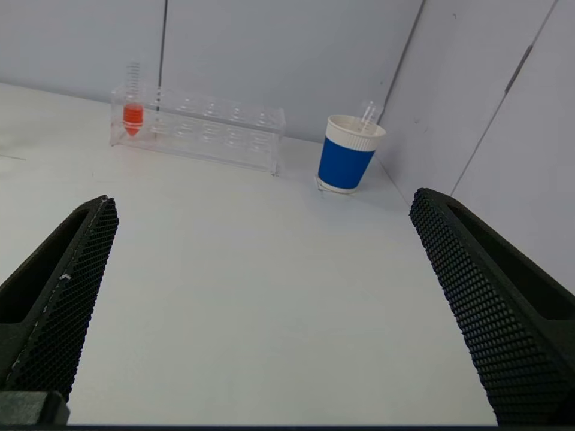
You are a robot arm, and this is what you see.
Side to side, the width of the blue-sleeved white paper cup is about 6.2cm.
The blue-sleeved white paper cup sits 49.7cm from the camera.
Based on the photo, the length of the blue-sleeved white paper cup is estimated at 9.0cm.
